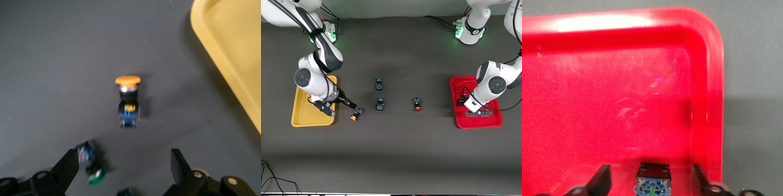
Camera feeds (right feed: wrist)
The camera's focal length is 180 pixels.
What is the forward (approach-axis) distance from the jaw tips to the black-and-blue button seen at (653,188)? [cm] 0.7 cm along the approach axis.
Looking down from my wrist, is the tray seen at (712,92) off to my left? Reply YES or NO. NO.
